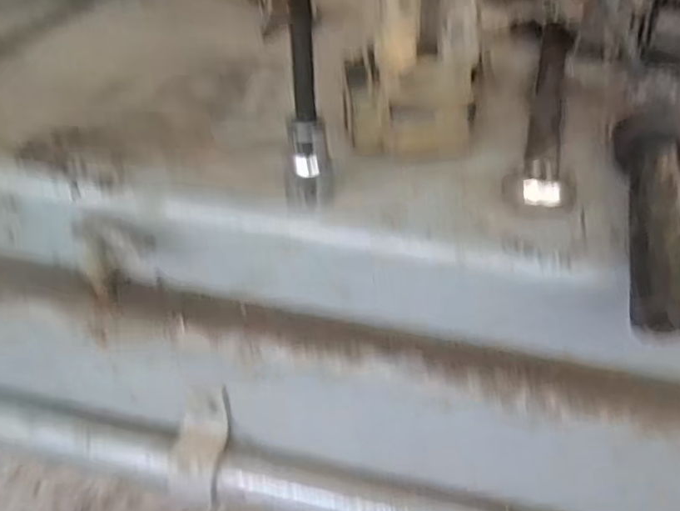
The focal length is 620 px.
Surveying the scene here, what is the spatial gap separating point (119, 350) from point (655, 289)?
0.821 feet

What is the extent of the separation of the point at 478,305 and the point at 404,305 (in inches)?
1.36

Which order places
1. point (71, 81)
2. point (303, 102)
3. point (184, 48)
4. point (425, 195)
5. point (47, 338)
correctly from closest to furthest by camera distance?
point (303, 102)
point (425, 195)
point (47, 338)
point (71, 81)
point (184, 48)

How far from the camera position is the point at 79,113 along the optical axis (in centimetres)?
35.6

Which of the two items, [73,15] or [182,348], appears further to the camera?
[73,15]

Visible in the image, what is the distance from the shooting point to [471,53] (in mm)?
300

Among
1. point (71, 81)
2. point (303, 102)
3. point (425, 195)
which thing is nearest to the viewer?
point (303, 102)

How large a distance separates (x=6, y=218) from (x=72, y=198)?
46 millimetres

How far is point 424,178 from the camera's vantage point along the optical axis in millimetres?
304

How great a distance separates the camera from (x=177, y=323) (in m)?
0.306

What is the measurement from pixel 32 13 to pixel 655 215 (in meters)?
0.469

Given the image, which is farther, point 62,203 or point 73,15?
point 73,15

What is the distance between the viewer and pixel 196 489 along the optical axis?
12.46 inches

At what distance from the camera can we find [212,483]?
1.043ft

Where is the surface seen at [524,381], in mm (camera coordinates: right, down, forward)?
(82, 56, 272)

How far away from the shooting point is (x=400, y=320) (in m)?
0.293

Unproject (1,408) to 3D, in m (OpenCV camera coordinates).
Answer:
(-0.192, 0.087, 0.355)

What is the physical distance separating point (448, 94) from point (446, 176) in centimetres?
3.8

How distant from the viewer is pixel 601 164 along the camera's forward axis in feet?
1.039

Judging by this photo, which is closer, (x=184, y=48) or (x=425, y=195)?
(x=425, y=195)

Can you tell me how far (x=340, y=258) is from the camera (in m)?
0.279

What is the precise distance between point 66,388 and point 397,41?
0.842 feet

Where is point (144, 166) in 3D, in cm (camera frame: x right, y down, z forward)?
(-9.7, -4.4, 31.4)
